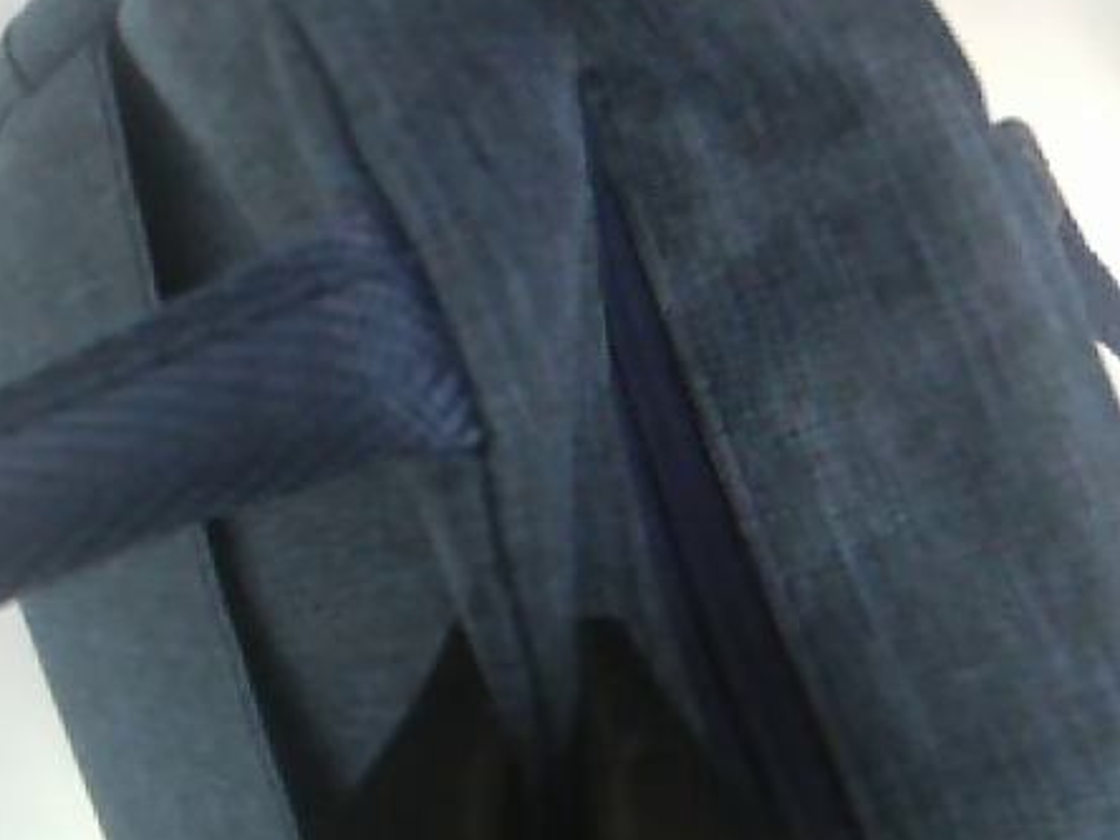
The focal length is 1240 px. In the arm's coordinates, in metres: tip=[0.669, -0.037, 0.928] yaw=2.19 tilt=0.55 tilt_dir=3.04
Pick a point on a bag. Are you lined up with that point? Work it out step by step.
Bag: at (846, 321)
Where the gripper would land: (259, 554)
Offset right in the image ≈ 0.018 m
Offset up in the image ≈ 0.036 m
Image right, in the arm's axes = (cos(yaw), sin(yaw)) = (cos(2.19), sin(2.19)) = (-0.580, 0.814)
Image up, in the arm's axes = (-sin(yaw), cos(yaw)) = (-0.814, -0.580)
Move = offset right × image right + offset up × image up = 0.018 × (-0.580, 0.814) + 0.036 × (-0.814, -0.580) = (-0.040, -0.006) m
New position = tip + move = (0.669, -0.037) + (-0.040, -0.006) = (0.629, -0.043) m
Length of the move = √((-0.040)² + (-0.006)²) = 0.040 m
Lined up (within 0.02 m)? 0.040 ≥ 0.02, so no
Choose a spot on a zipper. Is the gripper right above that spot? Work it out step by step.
Zipper: at (657, 450)
Where the gripper would land: (259, 554)
Offset right in the image ≈ 0.003 m
Offset up in the image ≈ 0.025 m
Image right, in the arm's axes = (cos(yaw), sin(yaw)) = (cos(2.19), sin(2.19)) = (-0.580, 0.814)
Image up, in the arm's axes = (-sin(yaw), cos(yaw)) = (-0.814, -0.580)
Move = offset right × image right + offset up × image up = 0.003 × (-0.580, 0.814) + 0.025 × (-0.814, -0.580) = (-0.022, -0.012) m
New position = tip + move = (0.669, -0.037) + (-0.022, -0.012) = (0.647, -0.049) m
Length of the move = √((-0.022)² + (-0.012)²) = 0.025 m
Lined up (within 0.02 m)? 0.025 ≥ 0.02, so no
